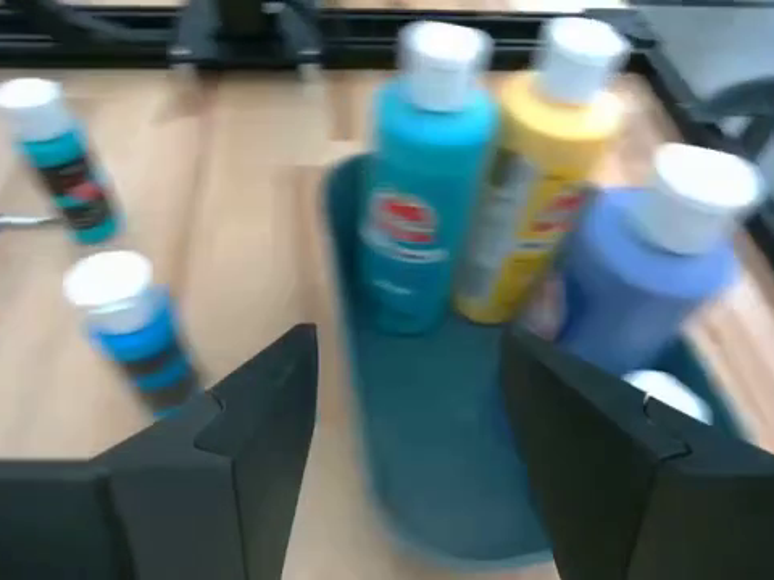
In a left-right flipped copy of this picture, which side would the white cap at (445, 49) be on relative to the small blue paint bottle at (26, 97), right or left? -> left
If the small blue paint bottle at (26, 97) stays put and the white cap at (445, 49) is nudged so they touch, which way is the white cap at (445, 49) nudged, right or left, as the camera sees it? -> left
